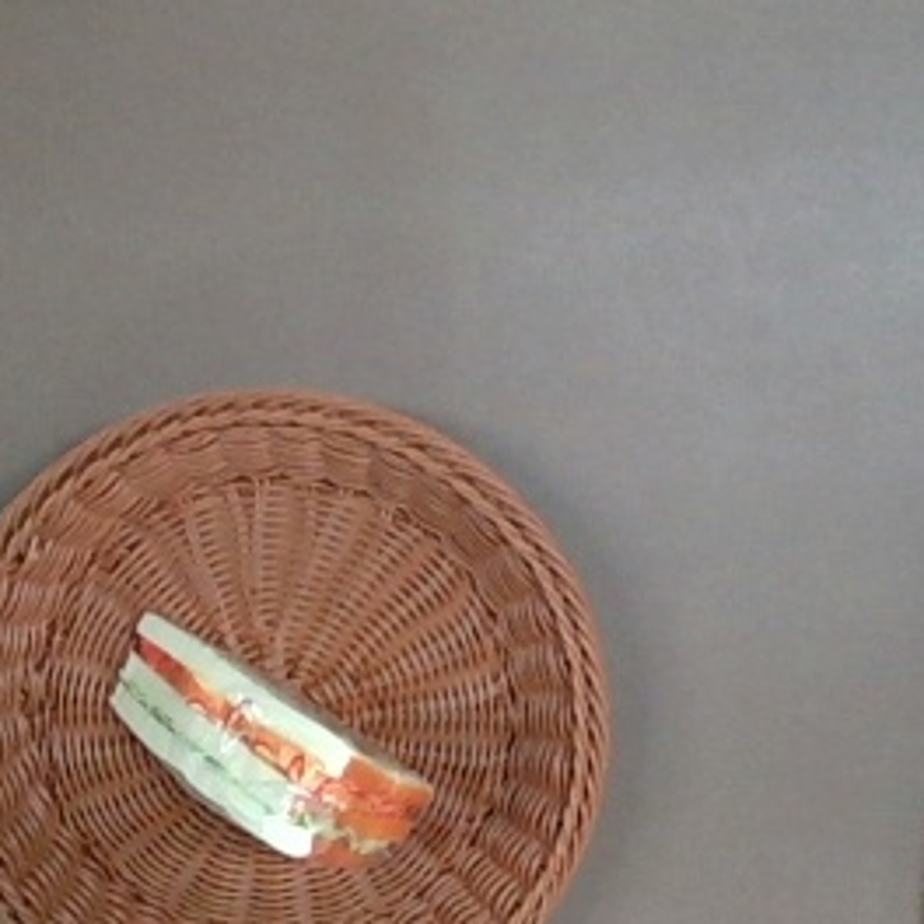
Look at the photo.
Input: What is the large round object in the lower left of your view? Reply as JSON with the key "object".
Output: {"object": "woven basket"}
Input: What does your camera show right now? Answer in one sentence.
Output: A sandwich is lying in a round, reddish-brown woven basket on a plain grey surface.
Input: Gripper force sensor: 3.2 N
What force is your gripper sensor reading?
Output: My gripper force sensor reads 3.2 N.
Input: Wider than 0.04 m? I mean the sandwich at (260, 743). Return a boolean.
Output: True
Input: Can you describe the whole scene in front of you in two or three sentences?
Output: I'm looking at a plain grey surface with a round woven basket in the lower left, partly cut off by the edges of the view. Inside the basket is a sandwich with white bread and layers of orange-red and green filling. The rest of the surface looks empty.
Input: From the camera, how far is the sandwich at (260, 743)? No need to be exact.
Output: 0.55 m.
